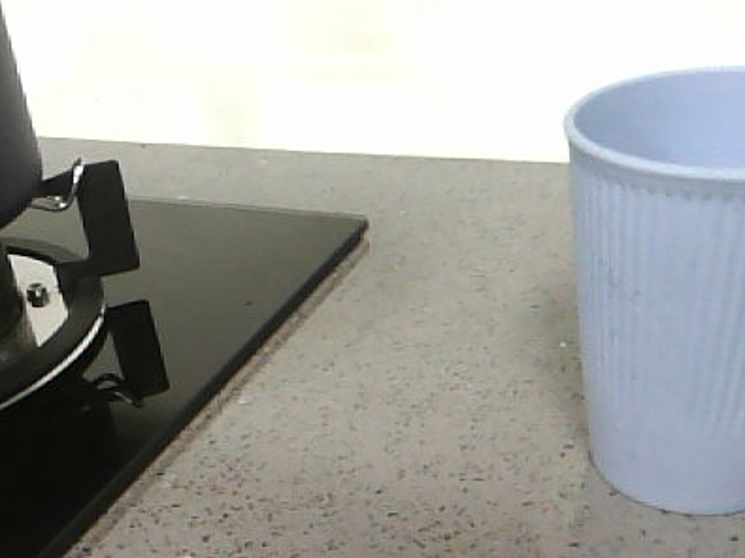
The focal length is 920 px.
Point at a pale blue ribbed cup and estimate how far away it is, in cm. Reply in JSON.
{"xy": [738, 191], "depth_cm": 19.9}
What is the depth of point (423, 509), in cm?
28.3
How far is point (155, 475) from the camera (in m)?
0.31
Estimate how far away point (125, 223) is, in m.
0.40
